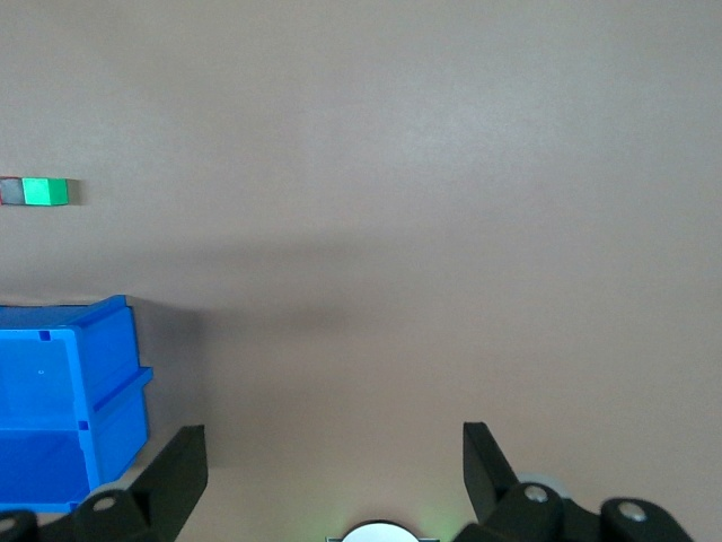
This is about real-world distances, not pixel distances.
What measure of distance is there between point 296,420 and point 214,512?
0.755 ft

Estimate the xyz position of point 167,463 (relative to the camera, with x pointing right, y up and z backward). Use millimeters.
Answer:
(-56, -54, -123)

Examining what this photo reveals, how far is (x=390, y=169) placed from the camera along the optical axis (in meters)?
0.58

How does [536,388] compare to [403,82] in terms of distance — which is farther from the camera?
[536,388]

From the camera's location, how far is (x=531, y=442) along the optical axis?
2.170ft

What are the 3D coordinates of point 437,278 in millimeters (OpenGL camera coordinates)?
(103, -8, -614)

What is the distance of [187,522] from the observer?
73.5 centimetres

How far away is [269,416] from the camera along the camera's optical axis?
68.0cm

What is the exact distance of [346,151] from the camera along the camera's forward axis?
58.2 cm

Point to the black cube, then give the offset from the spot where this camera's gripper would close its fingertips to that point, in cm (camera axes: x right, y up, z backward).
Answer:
[9,190], offset (-46.4, 17.0, -41.6)

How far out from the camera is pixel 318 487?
703 mm

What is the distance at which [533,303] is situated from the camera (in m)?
0.61

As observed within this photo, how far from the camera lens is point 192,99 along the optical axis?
0.58 metres

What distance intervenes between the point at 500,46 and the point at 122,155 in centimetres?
52.3

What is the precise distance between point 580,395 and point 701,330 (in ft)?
0.61

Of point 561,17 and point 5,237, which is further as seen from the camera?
point 5,237

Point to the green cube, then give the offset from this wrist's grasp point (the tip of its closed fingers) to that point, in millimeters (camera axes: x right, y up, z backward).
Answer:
(45,190), offset (-414, 170, -413)

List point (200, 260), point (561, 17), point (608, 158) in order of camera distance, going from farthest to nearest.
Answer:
point (200, 260), point (608, 158), point (561, 17)

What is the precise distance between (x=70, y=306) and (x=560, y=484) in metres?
0.79
